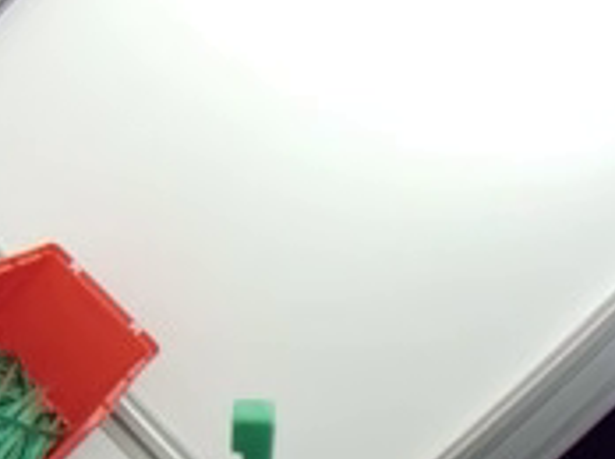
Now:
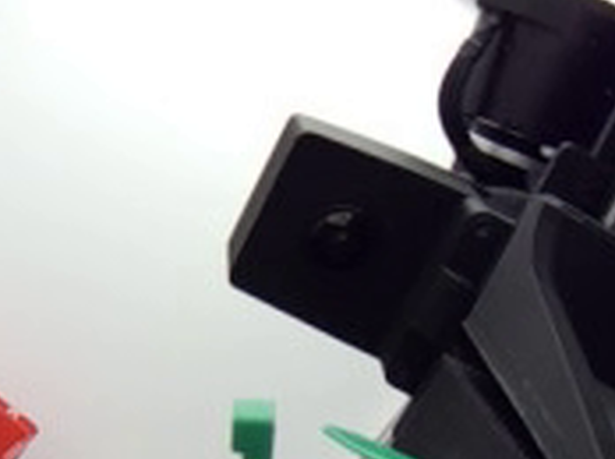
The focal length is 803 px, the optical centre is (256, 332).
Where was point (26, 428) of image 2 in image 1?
[148, 346]
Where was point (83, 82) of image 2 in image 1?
[245, 2]
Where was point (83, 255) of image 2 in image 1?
[222, 177]
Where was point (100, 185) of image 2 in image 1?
[250, 109]
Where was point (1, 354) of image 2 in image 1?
[121, 265]
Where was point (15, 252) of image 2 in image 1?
[152, 163]
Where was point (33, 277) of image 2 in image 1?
[167, 191]
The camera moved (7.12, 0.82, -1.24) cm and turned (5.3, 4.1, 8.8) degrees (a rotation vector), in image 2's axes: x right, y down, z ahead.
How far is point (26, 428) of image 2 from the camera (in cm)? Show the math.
Match in image 1: (148, 346)
Lens distortion: too large to triangulate
Depth ≈ 73.1 cm
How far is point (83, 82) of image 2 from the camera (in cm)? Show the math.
Match in image 1: (245, 2)
Lens distortion: too large to triangulate
Depth ≈ 81.3 cm
